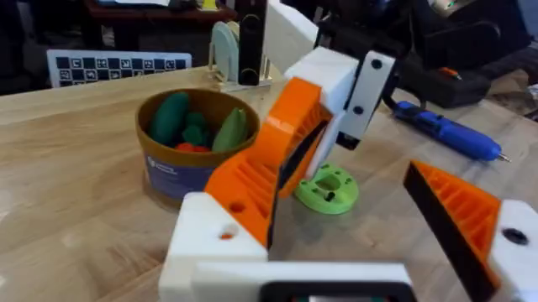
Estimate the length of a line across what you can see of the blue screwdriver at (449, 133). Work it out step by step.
Physical span ≈ 4.5 cm
Endpoints: (445, 144), (455, 122)
Span in the image = √((455 - 445)² + (144 - 122)²) = 24 px
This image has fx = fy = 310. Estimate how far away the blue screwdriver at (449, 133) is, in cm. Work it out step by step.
Distance = focal length · physical span / span in the image = 310 · 4.5 / 24 = 58.1 cm
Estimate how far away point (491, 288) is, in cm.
9.7
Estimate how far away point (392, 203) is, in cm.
42.9
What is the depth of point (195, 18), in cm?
142.6
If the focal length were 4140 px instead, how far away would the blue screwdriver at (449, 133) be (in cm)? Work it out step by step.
Distance = focal length · physical span / span in the image = 4140 · 4.5 / 24 = 776.2 cm
